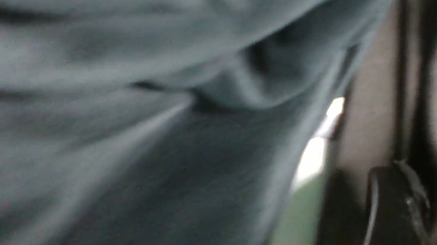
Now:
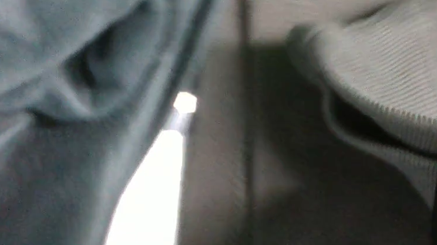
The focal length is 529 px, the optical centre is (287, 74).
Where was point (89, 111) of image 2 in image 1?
[261, 100]
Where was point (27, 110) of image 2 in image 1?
[192, 90]
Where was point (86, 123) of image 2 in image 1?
[251, 113]
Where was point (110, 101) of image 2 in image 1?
[287, 91]
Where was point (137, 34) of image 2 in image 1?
[335, 20]
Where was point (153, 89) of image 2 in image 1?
[325, 86]
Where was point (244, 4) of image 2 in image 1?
[402, 8]
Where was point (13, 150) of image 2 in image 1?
[174, 132]
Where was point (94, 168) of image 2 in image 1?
[256, 164]
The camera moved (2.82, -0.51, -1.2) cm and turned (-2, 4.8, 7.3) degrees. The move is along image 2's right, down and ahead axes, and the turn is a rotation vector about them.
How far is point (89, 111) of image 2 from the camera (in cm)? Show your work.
Match in image 1: (261, 100)
Lens distortion: small
Corrected for the turn = (261, 100) rotated by (2, -4.8, -7.3) degrees = (219, 88)
Parallax in x = 219 - 89 = 130 px
Pixels from centre = 219 - 287 = -68 px
Depth = (focal length * move right - pixels from centre * move ahead) / parallax = (529 * 2.82 - (-68) * (-1.2)) / 130 = (1491.78 - 81.6) / 130 = 1410.18 / 130 = 10.8 cm
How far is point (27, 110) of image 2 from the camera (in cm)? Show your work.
Match in image 1: (192, 90)
Lens distortion: small
Corrected for the turn = (192, 90) rotated by (2, -4.8, -7.3) degrees = (147, 87)
Parallax in x = 147 - 27 = 120 px
Pixels from centre = 147 - 287 = -140 px
Depth = (focal length * move right - pixels from centre * move ahead) / parallax = (529 * 2.82 - (-140) * (-1.2)) / 120 = (1491.78 - 168) / 120 = 1323.78 / 120 = 11.0 cm
